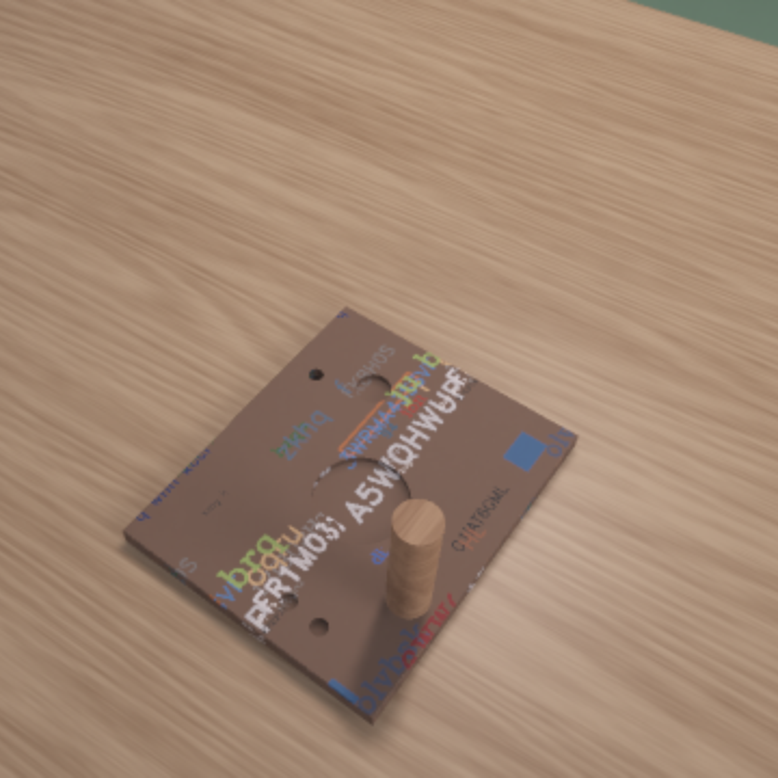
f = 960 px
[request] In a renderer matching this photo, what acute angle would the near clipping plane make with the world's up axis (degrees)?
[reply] approx. 53 degrees
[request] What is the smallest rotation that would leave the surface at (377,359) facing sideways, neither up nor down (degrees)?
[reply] approx. 90 degrees
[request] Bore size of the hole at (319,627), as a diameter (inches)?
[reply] approx. 0.3 inches
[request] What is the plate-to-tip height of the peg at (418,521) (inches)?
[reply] approx. 2.3 inches
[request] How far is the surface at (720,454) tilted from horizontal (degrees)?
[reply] approx. 0 degrees
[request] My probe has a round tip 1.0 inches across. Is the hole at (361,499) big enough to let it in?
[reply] yes
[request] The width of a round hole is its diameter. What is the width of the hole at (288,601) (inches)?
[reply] approx. 0.3 inches
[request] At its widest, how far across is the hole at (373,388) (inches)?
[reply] approx. 0.6 inches
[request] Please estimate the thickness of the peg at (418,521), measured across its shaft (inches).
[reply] approx. 0.7 inches
